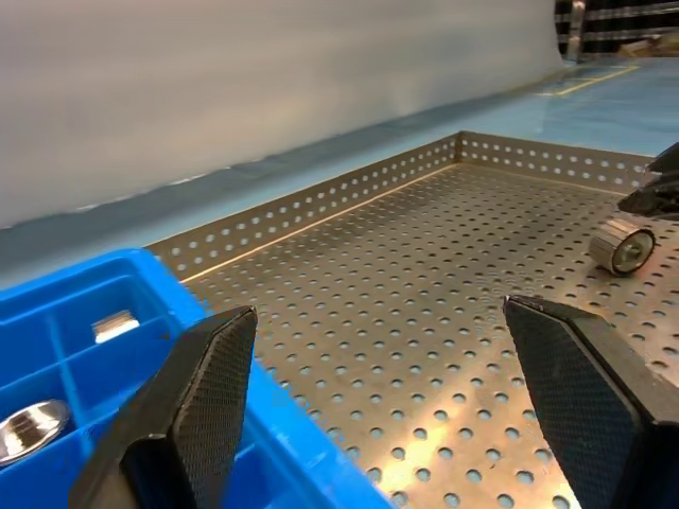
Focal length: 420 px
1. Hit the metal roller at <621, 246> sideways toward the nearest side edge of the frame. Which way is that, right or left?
Right.
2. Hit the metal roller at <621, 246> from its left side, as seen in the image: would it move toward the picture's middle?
No.
